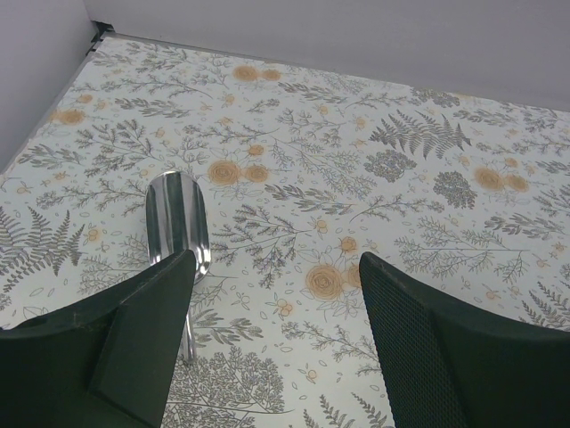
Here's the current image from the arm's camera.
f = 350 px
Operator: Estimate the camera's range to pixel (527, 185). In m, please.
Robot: approx. 0.476 m
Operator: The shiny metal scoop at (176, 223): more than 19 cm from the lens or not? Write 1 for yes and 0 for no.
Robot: 1
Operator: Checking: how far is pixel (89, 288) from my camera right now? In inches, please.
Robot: approx. 13.5 in
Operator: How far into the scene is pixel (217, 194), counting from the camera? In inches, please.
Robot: approx. 16.4 in
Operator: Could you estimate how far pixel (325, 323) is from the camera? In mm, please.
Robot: approx. 346 mm
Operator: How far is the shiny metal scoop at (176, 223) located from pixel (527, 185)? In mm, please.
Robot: approx. 467 mm
